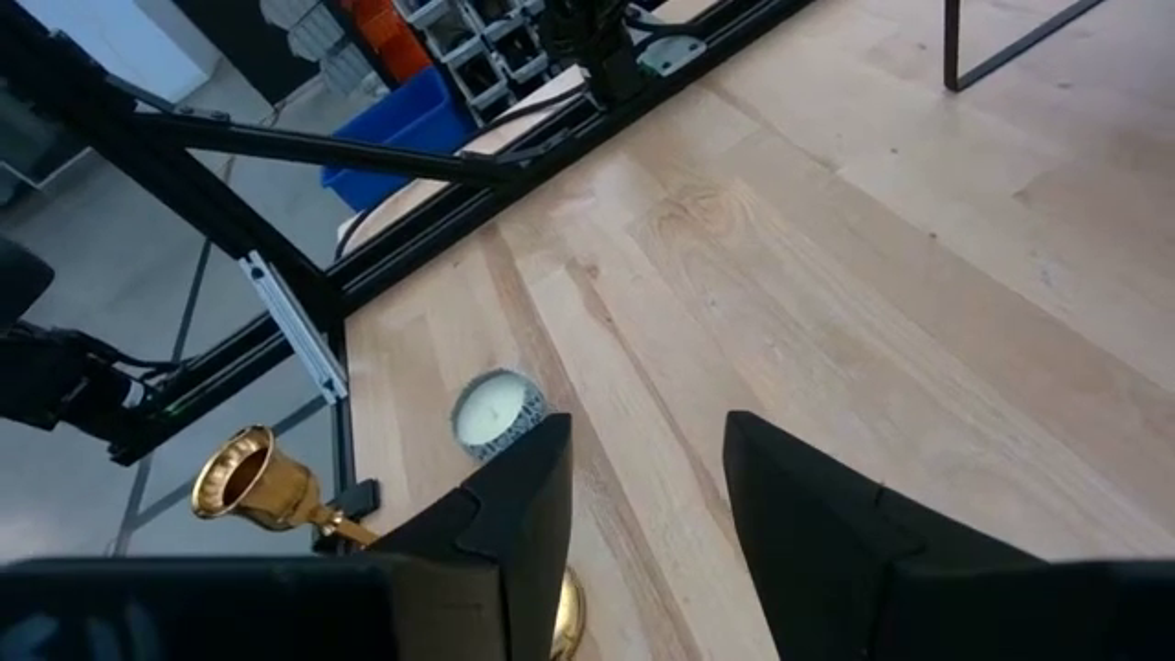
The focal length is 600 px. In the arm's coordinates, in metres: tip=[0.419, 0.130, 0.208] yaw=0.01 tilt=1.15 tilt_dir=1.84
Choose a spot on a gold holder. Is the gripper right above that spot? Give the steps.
Gold holder: at (254, 485)
Going straight down, the gripper lands: below the picture
Error right in the picture ≈ -0.142 m
Error up in the picture ≈ 0.030 m
Picture right, in the arm's axes = (cos(yaw), sin(yaw)) = (cos(0.01), sin(0.01)) = (1.000, 0.010)
Picture up, in the arm's axes = (-sin(yaw), cos(yaw)) = (-0.010, 1.000)
Move = error right × picture right + error up × picture up = -0.142 × (1.000, 0.010) + 0.030 × (-0.010, 1.000) = (-0.142, 0.029) m
Goal = tip + move = (0.419, 0.130) + (-0.142, 0.029) = (0.277, 0.159) m
Distance to move = √((-0.142)² + 0.029²) = 0.145 m
Lined up (within 0.02 m)? 0.145 ≥ 0.02, so no
